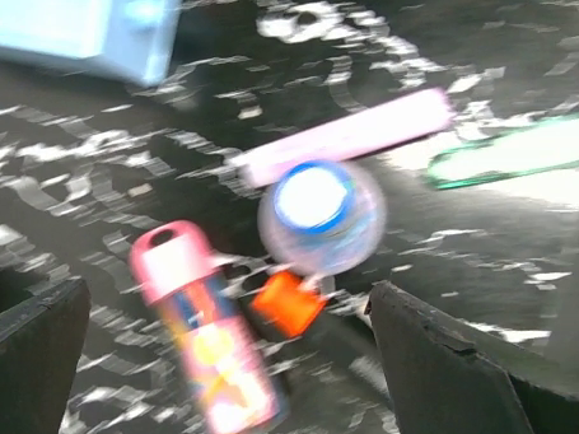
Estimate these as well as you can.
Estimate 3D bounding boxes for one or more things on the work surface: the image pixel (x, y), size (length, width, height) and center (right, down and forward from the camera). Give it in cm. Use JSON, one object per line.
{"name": "clear bottle with blue cap", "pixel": [323, 218], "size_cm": [7.1, 4.8, 11.8], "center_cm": [1.2, 0.5, 24.8]}

